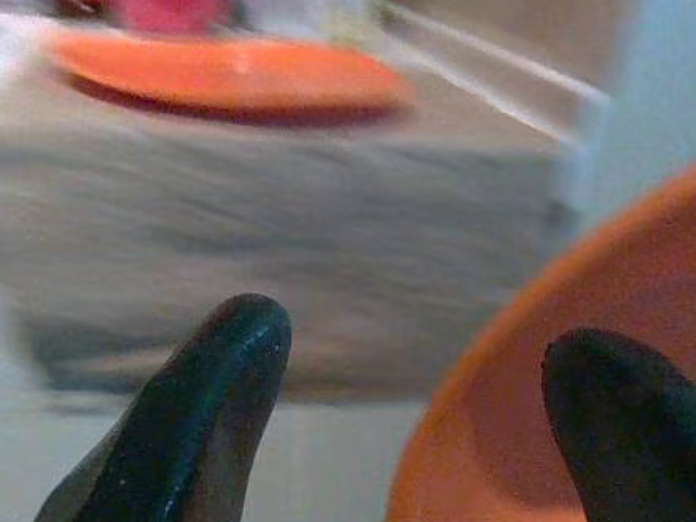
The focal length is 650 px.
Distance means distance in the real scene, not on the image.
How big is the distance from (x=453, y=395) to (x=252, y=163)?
0.865ft

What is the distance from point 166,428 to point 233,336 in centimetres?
2.2

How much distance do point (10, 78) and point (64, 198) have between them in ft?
0.507

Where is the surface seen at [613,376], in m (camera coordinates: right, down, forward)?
(0.035, 0.015, 0.082)

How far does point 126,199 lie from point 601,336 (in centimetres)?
31.1

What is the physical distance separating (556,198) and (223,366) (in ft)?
1.218

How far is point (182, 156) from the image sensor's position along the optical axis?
1.165 ft

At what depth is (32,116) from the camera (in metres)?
0.370

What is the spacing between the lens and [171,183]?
358 mm

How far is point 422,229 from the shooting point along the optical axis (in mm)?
404

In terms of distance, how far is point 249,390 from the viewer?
0.082 m

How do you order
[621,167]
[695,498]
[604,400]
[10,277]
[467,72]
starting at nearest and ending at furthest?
[695,498]
[604,400]
[10,277]
[621,167]
[467,72]

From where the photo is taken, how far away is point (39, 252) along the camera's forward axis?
0.354m

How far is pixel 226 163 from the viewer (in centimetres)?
36.2

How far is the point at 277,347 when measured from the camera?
99mm

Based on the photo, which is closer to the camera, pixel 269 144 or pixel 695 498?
pixel 695 498

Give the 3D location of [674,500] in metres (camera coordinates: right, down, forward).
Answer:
(0.035, 0.025, 0.065)

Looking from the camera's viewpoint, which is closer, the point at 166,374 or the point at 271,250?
the point at 166,374

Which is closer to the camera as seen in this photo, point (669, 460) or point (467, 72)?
point (669, 460)

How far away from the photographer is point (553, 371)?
10.1 centimetres

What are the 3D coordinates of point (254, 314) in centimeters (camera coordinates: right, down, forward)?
(-1.4, 0.8, 9.4)

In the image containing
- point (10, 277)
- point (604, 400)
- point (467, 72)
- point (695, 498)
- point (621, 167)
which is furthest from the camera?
point (467, 72)
